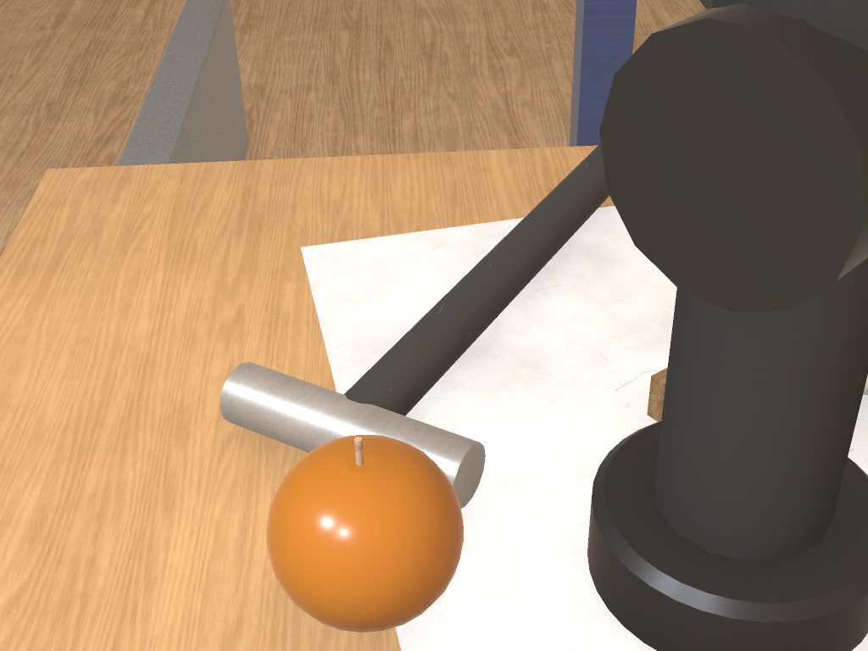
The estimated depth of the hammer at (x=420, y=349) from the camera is 47.6 cm.
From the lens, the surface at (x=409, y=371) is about 46.6 cm away.
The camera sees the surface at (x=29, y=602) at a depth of 39.7 cm.
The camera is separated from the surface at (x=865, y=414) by 47.2 cm.
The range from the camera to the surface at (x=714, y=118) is 27.4 cm.
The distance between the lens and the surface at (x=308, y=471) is 36.4 cm.
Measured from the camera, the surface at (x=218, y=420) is 47.9 cm away.
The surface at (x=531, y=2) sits 288.0 cm from the camera.
